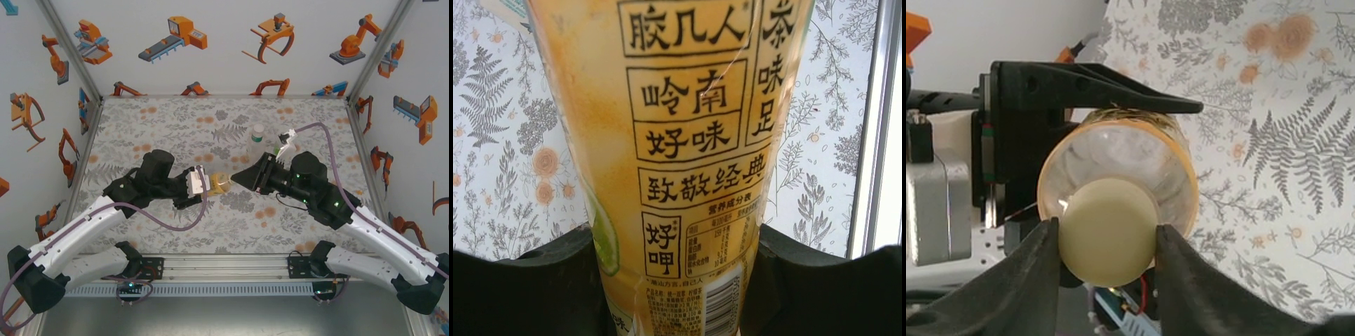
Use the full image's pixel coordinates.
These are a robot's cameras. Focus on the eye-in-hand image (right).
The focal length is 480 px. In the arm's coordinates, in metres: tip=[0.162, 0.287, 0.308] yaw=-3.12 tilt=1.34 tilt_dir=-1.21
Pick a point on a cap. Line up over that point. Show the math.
Cap: at (1109, 230)
Where the gripper would land: (1108, 230)
Offset right in the image ≈ 0.006 m
Offset up in the image ≈ -0.001 m
Image right, in the arm's axes = (cos(yaw), sin(yaw)) = (cos(-3.12), sin(-3.12)) = (-1.000, -0.022)
Image up, in the arm's axes = (-sin(yaw), cos(yaw)) = (0.022, -1.000)
Move = offset right * image right + offset up * image up = 0.006 * (-1.000, -0.022) + (-0.001) * (0.022, -1.000) = (-0.006, 0.001) m
Goal = tip + move = (0.162, 0.287) + (-0.006, 0.001) = (0.156, 0.288) m
Distance to move = sqrt((-0.006)^2 + 0.001^2) = 0.006 m
Lined up to begin with (within 0.02 m)? 0.006 < 0.02, so yes
